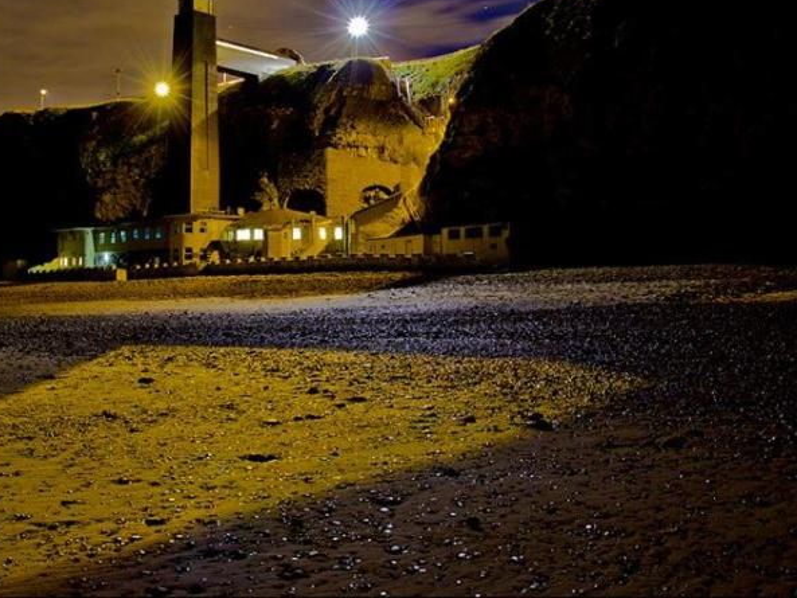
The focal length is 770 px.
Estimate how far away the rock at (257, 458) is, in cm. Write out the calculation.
Edge pixels: (240, 458), (279, 458)
Real span ≈ 32.1 cm
Span in the image = 279 − 240 = 39 px
Distance from the camera = focal length × real span ÷ span in the image = 770 × 32.1 ÷ 39 = 633.8 cm
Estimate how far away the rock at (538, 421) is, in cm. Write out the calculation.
Edge pixels: (522, 416), (554, 428)
Real span ≈ 31.7 cm
Span in the image = √((554 − 522)² + (428 − 416)²) = 34 px
Distance from the camera = focal length × real span ÷ span in the image = 770 × 31.7 ÷ 34 = 717.9 cm
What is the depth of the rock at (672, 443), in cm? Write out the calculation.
Edge pixels: (659, 443), (687, 441)
Real span ≈ 23.2 cm
Span in the image = √((687 − 659)² + (443 − 441)²) = 28 px
Distance from the camera = focal length × real span ÷ span in the image = 770 × 23.2 ÷ 28 = 638.0 cm
